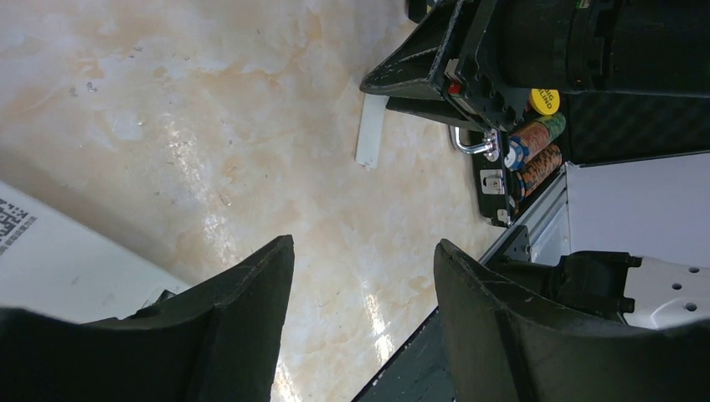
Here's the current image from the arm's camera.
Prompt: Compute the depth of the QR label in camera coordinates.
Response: About 0.13 m

